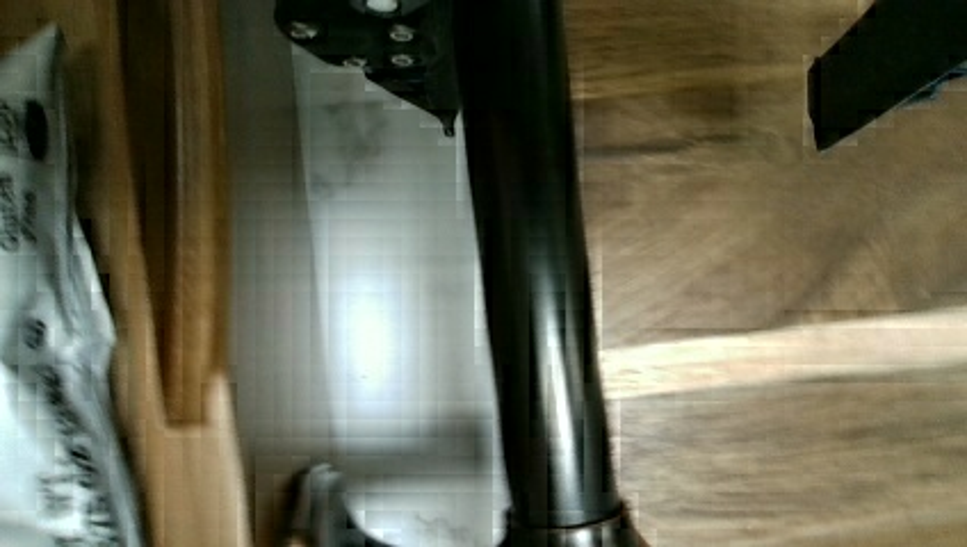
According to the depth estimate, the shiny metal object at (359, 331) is 0.209m from the camera.
